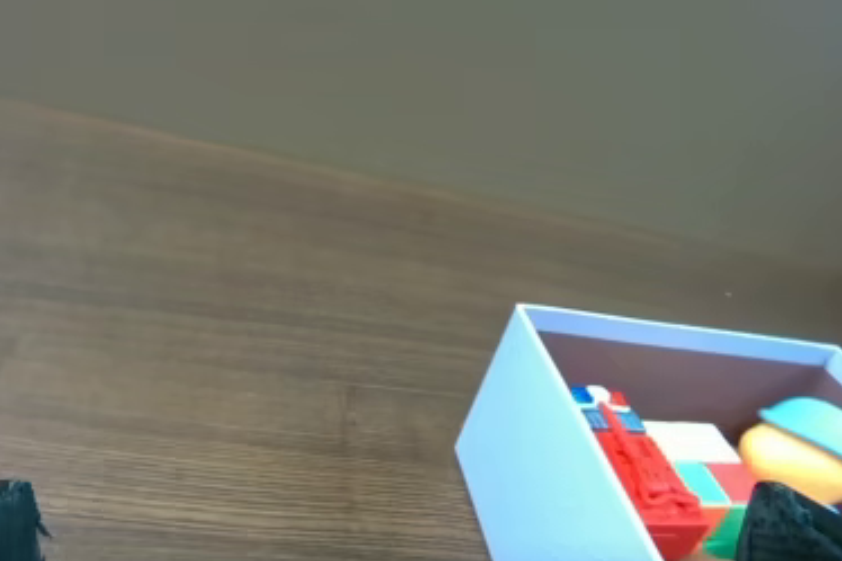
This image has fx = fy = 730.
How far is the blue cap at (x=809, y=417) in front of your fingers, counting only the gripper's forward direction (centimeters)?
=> 20 cm
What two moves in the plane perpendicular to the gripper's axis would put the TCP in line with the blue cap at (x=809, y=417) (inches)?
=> 8 in to the right / 6 in down
